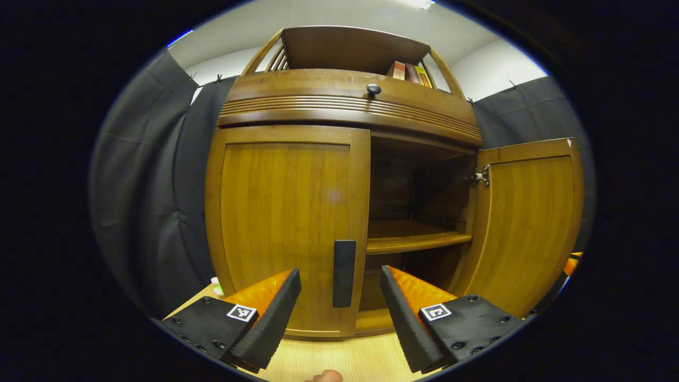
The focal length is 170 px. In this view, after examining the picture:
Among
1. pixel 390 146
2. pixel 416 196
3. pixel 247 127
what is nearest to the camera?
pixel 247 127

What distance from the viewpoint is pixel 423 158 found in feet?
1.394

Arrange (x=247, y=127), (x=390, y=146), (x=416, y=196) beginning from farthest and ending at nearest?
(x=416, y=196)
(x=390, y=146)
(x=247, y=127)

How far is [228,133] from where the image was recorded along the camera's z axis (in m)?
0.226

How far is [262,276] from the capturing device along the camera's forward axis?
0.244 meters

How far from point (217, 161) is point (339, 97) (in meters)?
0.240

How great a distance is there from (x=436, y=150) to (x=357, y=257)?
0.293 meters

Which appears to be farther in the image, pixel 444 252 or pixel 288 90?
pixel 444 252

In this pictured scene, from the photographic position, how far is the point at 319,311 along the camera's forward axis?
10.19 inches

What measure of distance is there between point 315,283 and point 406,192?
49.6cm

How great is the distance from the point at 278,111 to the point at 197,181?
0.772 metres

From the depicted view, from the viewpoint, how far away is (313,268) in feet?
0.837

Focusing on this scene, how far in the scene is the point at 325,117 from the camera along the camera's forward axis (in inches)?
9.59

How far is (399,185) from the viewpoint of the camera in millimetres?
603

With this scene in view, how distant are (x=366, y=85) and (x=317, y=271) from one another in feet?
1.272

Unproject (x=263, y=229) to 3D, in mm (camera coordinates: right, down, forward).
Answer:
(-118, 65, 242)

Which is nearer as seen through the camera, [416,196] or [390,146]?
[390,146]

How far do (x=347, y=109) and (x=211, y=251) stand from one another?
1.217 ft

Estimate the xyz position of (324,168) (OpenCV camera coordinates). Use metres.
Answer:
(-0.021, -0.043, 0.253)

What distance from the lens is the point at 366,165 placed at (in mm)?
261

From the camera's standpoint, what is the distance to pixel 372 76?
25.7 cm

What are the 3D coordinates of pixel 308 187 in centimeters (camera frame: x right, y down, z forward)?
(-4.6, -1.1, 25.0)
